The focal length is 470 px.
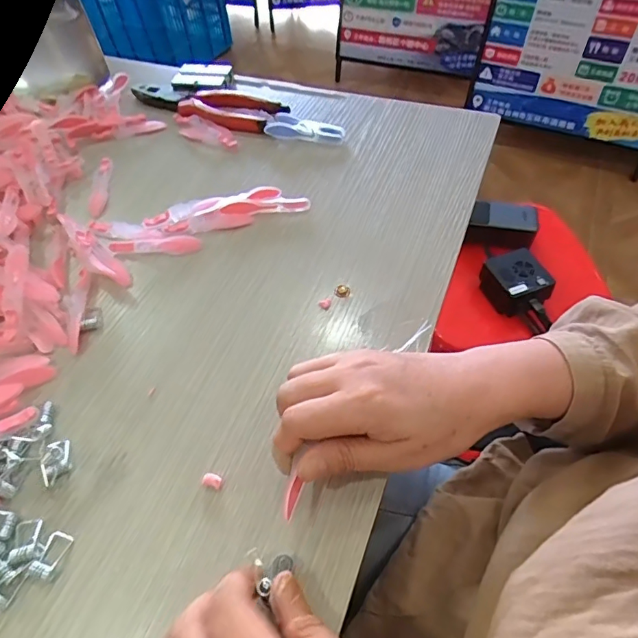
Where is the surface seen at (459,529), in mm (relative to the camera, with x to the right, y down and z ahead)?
(99, 148, 330)

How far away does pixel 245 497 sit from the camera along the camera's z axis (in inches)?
10.99

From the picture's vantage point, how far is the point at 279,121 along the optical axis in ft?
1.598

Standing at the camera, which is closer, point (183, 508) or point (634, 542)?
point (634, 542)

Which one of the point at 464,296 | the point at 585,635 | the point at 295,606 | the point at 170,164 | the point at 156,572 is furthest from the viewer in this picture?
the point at 464,296

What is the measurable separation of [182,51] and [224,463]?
219.6 cm

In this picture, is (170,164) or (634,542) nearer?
(634,542)

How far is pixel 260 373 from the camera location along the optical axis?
0.326 metres

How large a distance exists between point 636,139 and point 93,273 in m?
2.028

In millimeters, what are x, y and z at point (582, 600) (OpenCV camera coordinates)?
(104, 111, 183)

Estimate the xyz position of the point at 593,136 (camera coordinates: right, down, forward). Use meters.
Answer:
(1.056, -0.704, 1.767)

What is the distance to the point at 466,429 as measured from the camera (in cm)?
25.3

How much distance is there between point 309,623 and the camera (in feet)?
0.697

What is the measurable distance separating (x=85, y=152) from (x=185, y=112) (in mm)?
115

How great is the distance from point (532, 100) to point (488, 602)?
211.2 cm

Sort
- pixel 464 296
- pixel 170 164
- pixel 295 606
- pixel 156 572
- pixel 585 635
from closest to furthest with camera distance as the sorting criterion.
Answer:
pixel 585 635, pixel 295 606, pixel 156 572, pixel 170 164, pixel 464 296

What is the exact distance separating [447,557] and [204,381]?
0.682ft

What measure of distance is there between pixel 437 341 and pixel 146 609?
1.650 feet

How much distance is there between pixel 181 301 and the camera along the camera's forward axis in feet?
1.228

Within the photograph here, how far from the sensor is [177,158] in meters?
0.493

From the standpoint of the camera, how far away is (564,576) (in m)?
0.192

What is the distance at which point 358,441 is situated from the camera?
250mm
